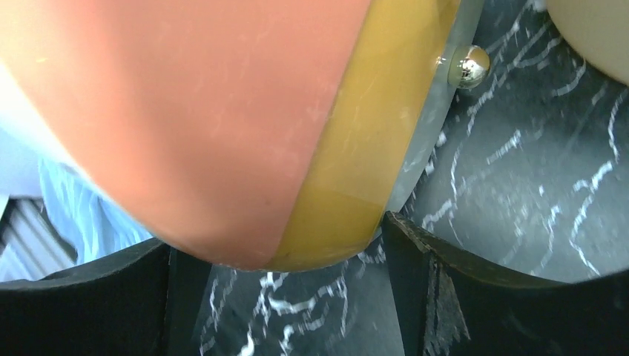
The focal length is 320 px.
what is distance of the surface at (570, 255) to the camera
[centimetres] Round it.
19 centimetres.

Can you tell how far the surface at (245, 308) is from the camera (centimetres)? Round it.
28 centimetres.

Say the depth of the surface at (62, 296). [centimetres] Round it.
6 centimetres.

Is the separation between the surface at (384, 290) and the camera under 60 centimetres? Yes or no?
Yes.

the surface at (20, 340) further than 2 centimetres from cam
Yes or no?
Yes.

